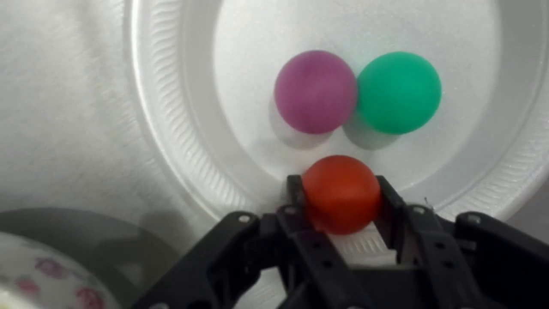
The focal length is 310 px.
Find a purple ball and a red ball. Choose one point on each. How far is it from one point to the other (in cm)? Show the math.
Purple ball: at (316, 92), depth ≈ 13.0 cm
Red ball: at (341, 201), depth ≈ 13.9 cm
Difference in the image plane ≈ 4.8 cm
Depth difference = 13.9 - 13.0 = 0.9 cm
Straight-line distance = √(difference in the image plane² + depth difference²) = √(4.8² + 0.9²) = 4.9 cm
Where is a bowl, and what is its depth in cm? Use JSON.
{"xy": [47, 274], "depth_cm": 12.6}
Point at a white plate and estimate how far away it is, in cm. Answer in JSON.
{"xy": [188, 145], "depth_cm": 15.9}
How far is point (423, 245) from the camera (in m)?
0.096
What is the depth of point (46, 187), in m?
0.175
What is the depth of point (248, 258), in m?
0.117
